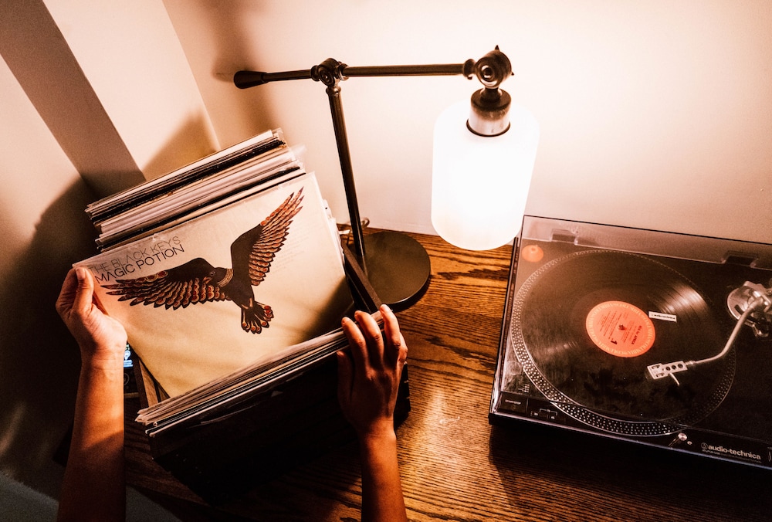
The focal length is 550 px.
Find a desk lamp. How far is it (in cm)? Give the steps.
Position in the image: (458, 167)
Edges: (330, 59), (492, 246)
Size in the image = sqrt((492 - 330)^2 + (246 - 59)^2) = 247 px
Physical size ≈ 31.1 cm
Distance from the camera = focal length * physical size / size in the image = 550 * 31.1 / 247 = 69.3 cm
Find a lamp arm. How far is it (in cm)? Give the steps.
Position in the image: (342, 72)
Edges: (240, 88), (506, 60)
Size in the image = sqrt((506 - 240)^2 + (88 - 60)^2) = 267 px
Physical size ≈ 33.5 cm
Distance from the camera = focal length * physical size / size in the image = 550 * 33.5 / 267 = 69.0 cm
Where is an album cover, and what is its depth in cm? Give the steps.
Position in the image: (228, 286)
Edges: (123, 323), (339, 242)
Size in the image = sqrt((339 - 123)^2 + (323 - 242)^2) = 231 px
Physical size ≈ 30.6 cm
Distance from the camera = focal length * physical size / size in the image = 550 * 30.6 / 231 = 72.9 cm
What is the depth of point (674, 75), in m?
0.736
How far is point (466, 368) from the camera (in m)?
0.858
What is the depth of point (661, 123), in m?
0.790
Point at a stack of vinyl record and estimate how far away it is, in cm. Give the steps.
Position in the image: (194, 189)
Edges: (96, 229), (300, 147)
Size in the image = sqrt((300 - 96)^2 + (229 - 147)^2) = 220 px
Physical size ≈ 27.2 cm
Distance from the camera = focal length * physical size / size in the image = 550 * 27.2 / 220 = 68.0 cm
